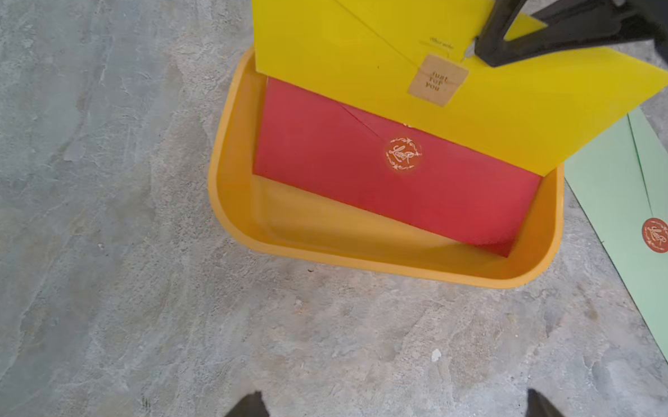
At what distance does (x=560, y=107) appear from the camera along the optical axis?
0.210 metres

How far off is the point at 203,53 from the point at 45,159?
0.468 feet

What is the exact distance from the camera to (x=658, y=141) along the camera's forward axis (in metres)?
0.309

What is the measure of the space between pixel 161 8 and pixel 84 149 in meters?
0.133

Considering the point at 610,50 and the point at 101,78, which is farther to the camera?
the point at 101,78

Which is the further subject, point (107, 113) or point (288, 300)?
point (107, 113)

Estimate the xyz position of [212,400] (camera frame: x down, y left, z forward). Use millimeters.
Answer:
(126, 81, 291)

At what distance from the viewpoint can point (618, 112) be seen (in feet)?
0.656

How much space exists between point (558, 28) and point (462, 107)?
7.7cm

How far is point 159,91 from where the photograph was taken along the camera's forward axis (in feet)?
1.131

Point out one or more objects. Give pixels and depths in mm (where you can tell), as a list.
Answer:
- storage box (384,257)
- red envelope (339,167): 291 mm

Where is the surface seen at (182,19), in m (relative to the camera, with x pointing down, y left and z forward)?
(-0.160, 0.131, 0.359)

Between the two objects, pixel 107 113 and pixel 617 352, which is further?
pixel 107 113

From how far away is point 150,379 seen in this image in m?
0.297

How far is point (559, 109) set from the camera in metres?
0.212

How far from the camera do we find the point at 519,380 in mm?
277

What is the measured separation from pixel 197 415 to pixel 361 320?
0.126m

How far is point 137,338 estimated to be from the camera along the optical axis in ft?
0.996
